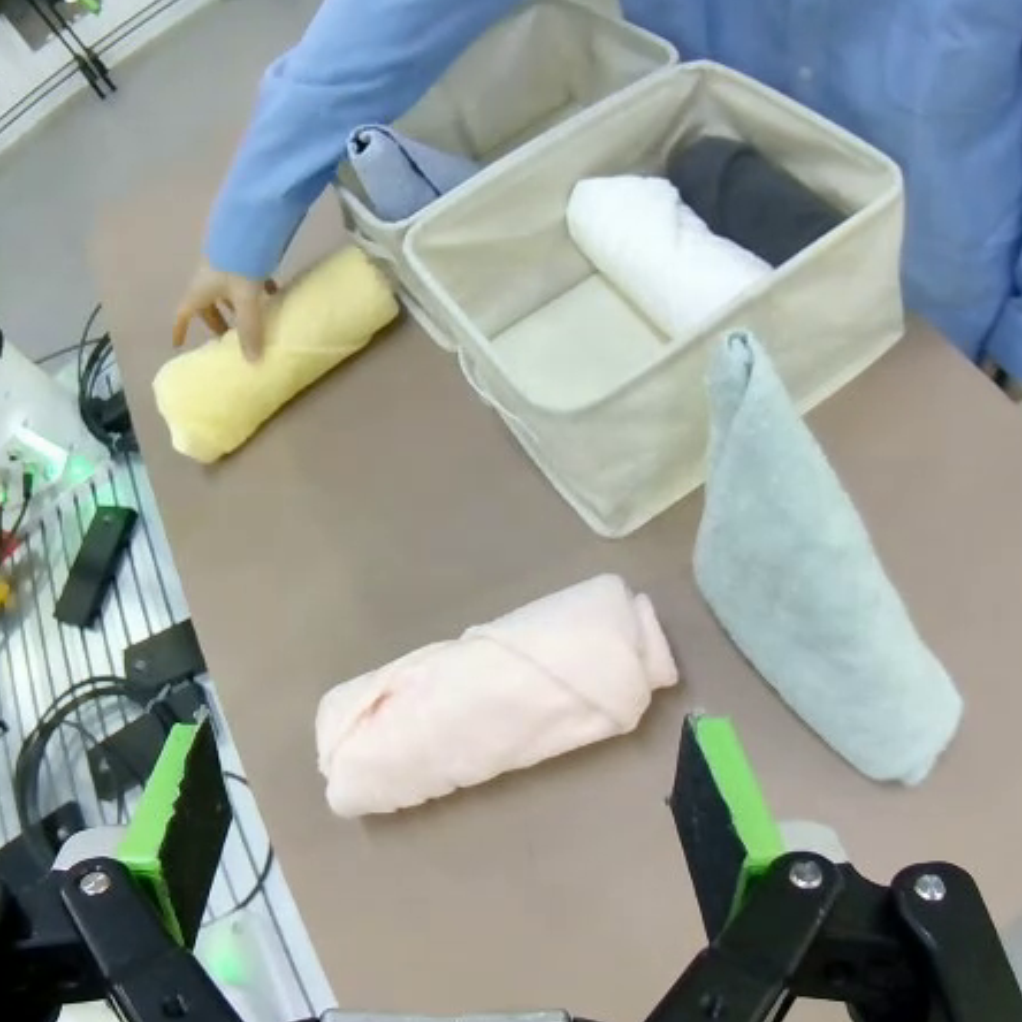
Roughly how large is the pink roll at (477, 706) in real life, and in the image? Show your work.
Real span ≈ 21.3 cm
Edge pixels: (320, 770), (662, 633)
Span in pixels = √((662 − 320)² + (770 − 633)²) = 368 px
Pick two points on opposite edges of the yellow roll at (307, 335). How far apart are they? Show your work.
Real span ≈ 21.7 cm
Edge pixels: (169, 426), (387, 284)
Span in pixels = √((387 − 169)² + (426 − 284)²) = 260 px
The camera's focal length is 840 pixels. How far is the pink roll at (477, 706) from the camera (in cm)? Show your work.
Depth = focal length × real span / span in pixels = 840 × 21.3 / 368 = 48.6 cm
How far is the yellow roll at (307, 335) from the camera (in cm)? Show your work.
Depth = focal length × real span / span in pixels = 840 × 21.7 / 260 = 70.1 cm
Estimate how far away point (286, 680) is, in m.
0.59
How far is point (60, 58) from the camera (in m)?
3.60
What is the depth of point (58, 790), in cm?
80.3
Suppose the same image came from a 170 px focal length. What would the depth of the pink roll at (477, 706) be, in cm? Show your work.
Depth = focal length × real span / span in pixels = 170 × 21.3 / 368 = 9.8 cm
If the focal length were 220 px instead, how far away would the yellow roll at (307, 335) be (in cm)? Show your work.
Depth = focal length × real span / span in pixels = 220 × 21.7 / 260 = 18.4 cm
